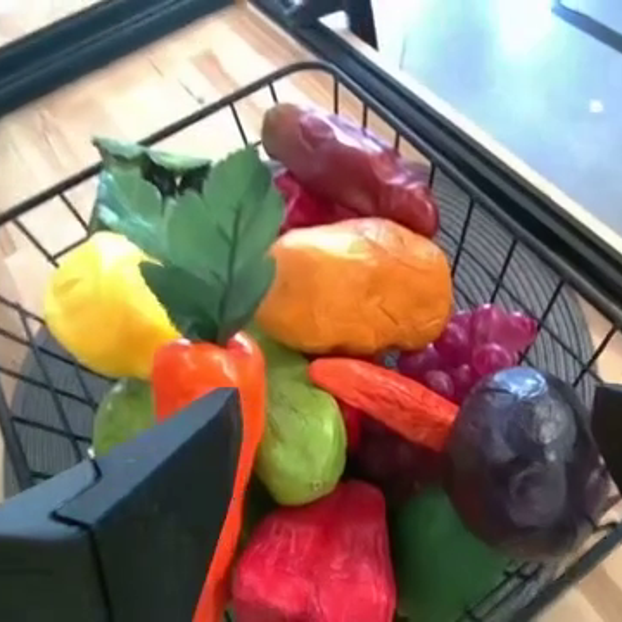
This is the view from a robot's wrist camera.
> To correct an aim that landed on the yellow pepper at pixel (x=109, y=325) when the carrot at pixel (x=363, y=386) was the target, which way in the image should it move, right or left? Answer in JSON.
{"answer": "right"}
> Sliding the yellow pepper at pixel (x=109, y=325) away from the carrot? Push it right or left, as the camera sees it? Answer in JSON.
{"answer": "left"}
